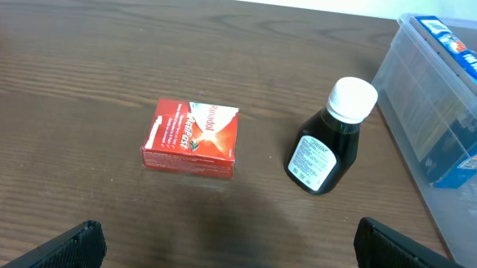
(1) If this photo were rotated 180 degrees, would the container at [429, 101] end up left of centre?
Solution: Yes.
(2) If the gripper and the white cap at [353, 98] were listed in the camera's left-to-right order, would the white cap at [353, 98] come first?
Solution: No.
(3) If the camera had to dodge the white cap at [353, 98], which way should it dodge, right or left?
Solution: Left.
